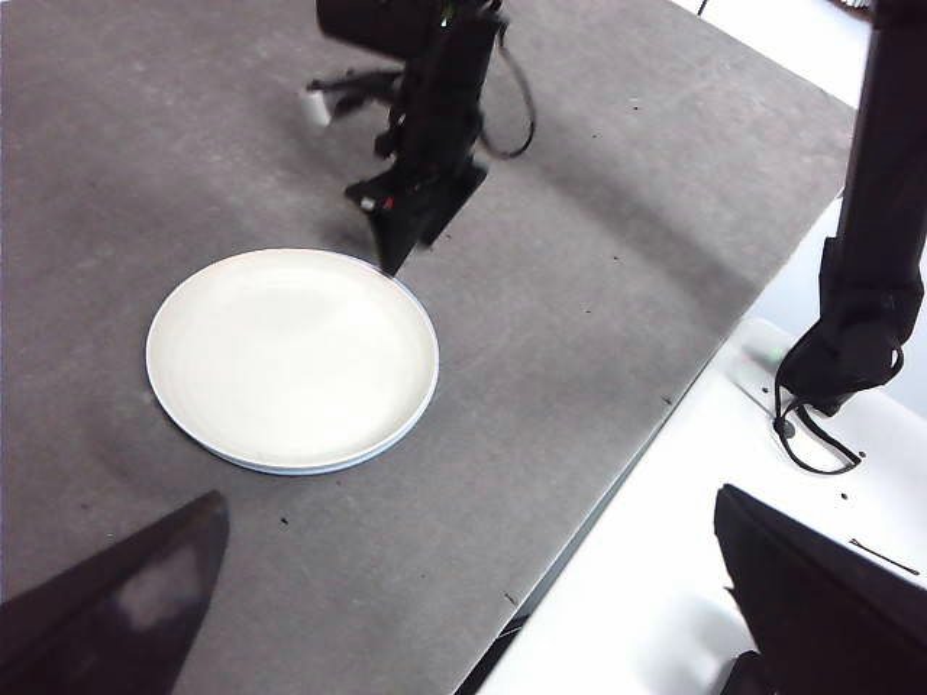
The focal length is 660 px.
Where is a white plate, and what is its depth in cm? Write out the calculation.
Location: (290, 355)
Edges: (145, 361), (439, 361)
Size in the image = 439 - 145 = 294 px
Physical size ~ 21.0 cm
Distance = focal length * physical size / size in the image = 660 * 21.0 / 294 = 47.1 cm
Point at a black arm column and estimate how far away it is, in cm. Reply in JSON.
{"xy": [869, 219], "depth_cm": 47.6}
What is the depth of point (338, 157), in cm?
65.2
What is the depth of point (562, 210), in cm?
67.2
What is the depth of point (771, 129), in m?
0.837
